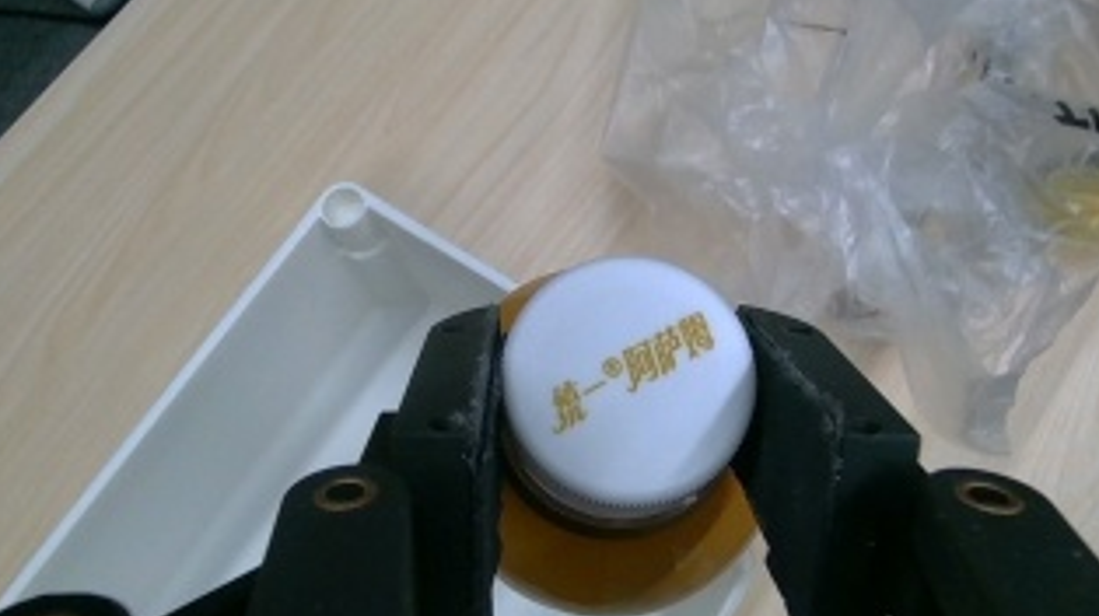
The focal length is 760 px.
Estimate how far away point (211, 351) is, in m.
0.275
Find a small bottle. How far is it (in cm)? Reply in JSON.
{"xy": [607, 460], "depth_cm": 8.5}
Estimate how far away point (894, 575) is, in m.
0.075
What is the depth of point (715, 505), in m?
0.100
